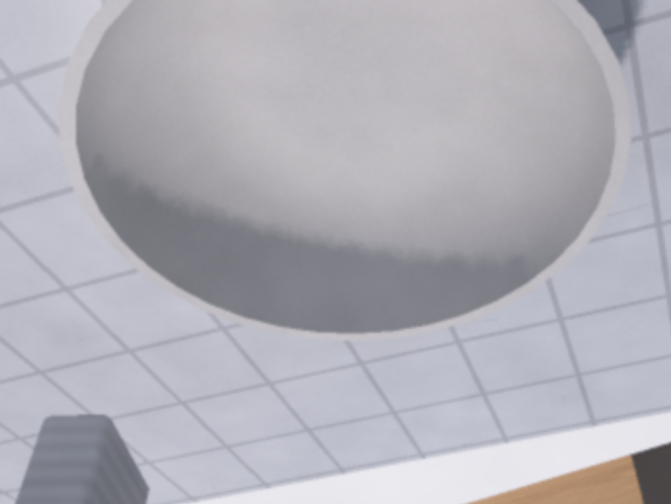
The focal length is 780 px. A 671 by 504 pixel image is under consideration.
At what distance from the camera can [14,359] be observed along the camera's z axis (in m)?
0.268

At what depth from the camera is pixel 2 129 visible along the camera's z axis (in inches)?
7.69

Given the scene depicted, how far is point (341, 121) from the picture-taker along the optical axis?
18.5 centimetres

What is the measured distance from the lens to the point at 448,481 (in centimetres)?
33.2

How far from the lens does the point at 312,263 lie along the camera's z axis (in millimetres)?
205

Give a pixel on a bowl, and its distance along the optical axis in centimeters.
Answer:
(345,119), 18.4 centimeters

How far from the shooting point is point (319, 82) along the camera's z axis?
0.580 feet

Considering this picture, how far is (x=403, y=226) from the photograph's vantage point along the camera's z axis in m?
0.203

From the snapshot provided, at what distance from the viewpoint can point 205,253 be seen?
195 mm
